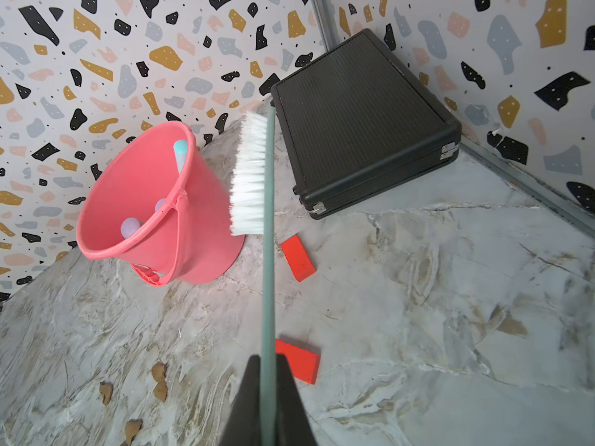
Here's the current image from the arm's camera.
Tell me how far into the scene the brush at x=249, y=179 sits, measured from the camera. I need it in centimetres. 12.0 centimetres
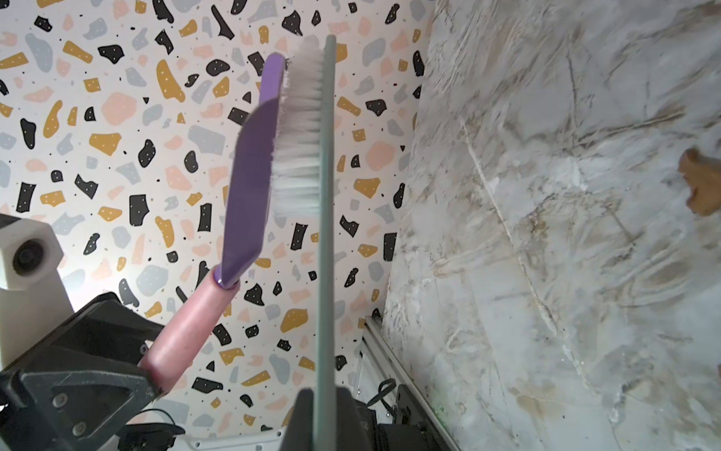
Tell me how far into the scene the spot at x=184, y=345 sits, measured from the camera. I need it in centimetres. 19.4 centimetres
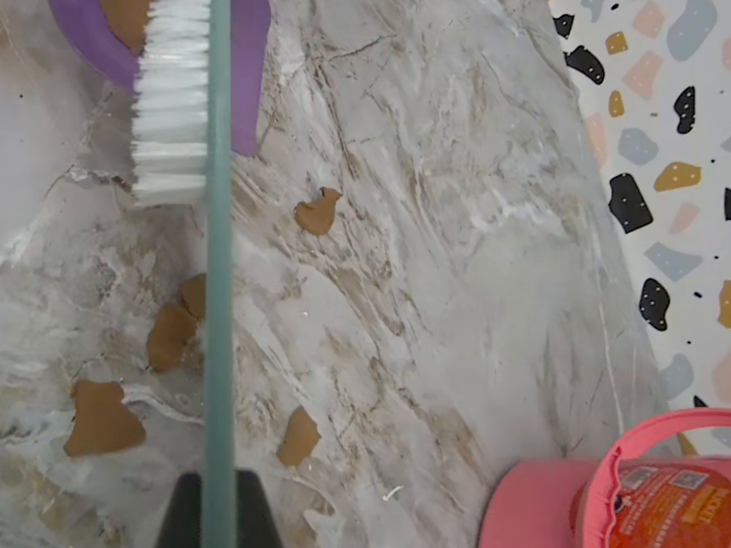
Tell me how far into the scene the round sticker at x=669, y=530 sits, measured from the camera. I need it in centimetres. 34.6 centimetres
